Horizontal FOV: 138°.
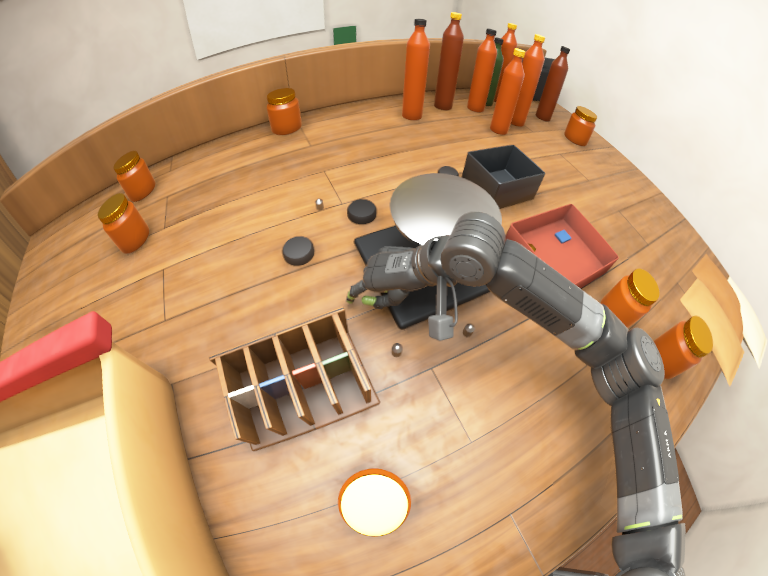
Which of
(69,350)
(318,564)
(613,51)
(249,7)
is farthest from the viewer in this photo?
(249,7)

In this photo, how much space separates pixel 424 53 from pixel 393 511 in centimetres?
102.8

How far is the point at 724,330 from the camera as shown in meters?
0.516

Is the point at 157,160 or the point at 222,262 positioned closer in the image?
the point at 222,262

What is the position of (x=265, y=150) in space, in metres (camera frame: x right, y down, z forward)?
(-0.349, -0.405, 0.838)

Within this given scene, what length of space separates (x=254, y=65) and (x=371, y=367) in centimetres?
91.8

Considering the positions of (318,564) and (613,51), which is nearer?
(318,564)

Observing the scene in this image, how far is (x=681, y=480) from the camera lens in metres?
1.022

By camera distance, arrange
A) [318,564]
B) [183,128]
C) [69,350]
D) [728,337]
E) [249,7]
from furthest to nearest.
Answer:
[249,7], [183,128], [728,337], [318,564], [69,350]

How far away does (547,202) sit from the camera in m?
0.751

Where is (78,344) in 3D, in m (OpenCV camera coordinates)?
(-0.401, 0.074, 0.278)

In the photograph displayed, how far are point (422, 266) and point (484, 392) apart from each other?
0.245 meters

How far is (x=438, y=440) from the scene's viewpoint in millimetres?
449

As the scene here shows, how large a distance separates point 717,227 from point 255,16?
2.467 meters

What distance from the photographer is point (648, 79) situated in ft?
2.650

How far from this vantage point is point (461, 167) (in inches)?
31.77

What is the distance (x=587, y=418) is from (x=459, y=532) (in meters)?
0.298

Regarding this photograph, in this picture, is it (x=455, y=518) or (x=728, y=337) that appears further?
(x=728, y=337)

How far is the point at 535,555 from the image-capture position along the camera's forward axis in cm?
33.7

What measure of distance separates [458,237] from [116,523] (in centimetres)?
63.3

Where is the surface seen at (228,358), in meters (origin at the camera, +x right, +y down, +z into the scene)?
(-0.233, 0.105, 0.431)

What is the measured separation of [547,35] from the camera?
1.150 metres

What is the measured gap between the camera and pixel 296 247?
0.613m
